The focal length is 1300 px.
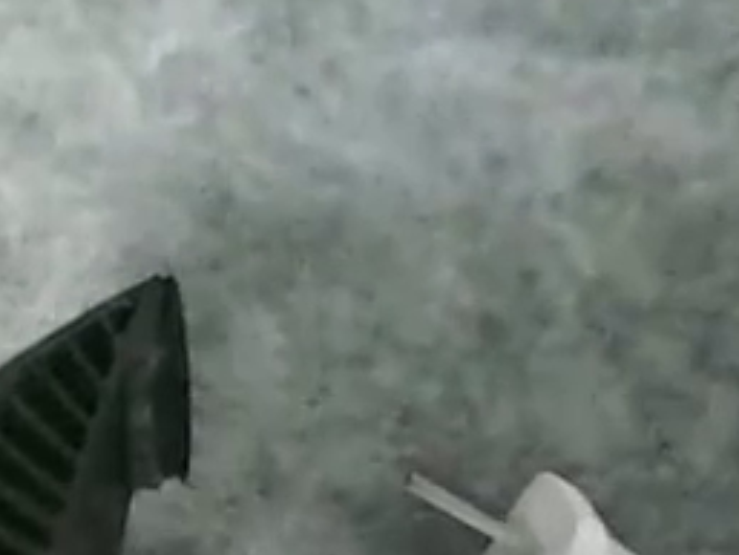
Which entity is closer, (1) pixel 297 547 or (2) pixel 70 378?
(2) pixel 70 378

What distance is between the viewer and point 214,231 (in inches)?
4.98

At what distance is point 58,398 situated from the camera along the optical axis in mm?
108

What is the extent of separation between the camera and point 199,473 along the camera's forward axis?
133 millimetres

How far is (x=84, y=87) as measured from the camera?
0.397ft

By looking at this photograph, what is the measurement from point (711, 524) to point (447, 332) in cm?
3.5

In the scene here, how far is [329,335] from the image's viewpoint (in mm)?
131

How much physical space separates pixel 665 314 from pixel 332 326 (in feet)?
0.112

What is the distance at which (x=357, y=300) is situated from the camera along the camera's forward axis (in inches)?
5.15

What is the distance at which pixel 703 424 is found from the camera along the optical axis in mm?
141

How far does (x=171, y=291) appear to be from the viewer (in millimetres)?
123

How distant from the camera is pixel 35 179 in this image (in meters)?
0.122

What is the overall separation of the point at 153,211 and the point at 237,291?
0.038 feet

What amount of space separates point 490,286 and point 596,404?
0.017 metres

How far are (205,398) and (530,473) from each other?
3.4 cm

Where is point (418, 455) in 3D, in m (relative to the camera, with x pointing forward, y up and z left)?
(0.136, -0.018, -0.005)

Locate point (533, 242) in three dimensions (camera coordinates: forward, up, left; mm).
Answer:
(133, 4, -16)

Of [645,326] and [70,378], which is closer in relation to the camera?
[70,378]

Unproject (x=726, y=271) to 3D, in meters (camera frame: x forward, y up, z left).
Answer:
(0.137, 0.001, -0.036)

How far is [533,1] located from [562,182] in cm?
1.8
